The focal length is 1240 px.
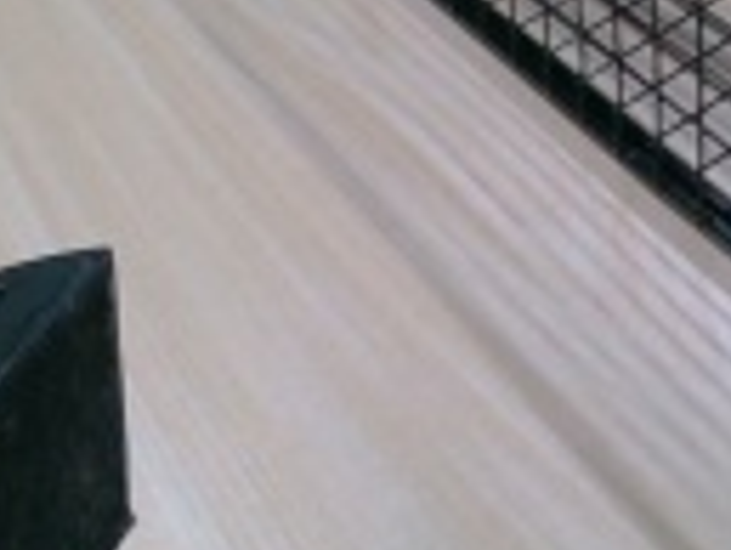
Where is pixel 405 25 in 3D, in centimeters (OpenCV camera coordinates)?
(1.0, -6.3, 30.9)

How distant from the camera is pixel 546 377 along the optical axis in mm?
231

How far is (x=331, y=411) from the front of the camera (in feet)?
0.783

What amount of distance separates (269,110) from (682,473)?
140 mm

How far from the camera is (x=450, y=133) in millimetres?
280

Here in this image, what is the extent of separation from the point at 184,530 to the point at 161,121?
11.5 cm

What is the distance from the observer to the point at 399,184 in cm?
27.4

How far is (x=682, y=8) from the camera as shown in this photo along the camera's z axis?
28.2cm

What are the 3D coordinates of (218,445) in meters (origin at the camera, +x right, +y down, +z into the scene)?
(-0.027, 0.032, 0.240)

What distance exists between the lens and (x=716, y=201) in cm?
23.7

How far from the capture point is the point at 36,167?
30.7cm

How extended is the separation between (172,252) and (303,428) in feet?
0.197

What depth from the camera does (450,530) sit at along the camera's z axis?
21.7cm

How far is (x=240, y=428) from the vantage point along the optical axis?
0.793ft

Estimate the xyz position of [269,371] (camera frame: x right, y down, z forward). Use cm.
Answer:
(-1.8, 1.9, 24.9)
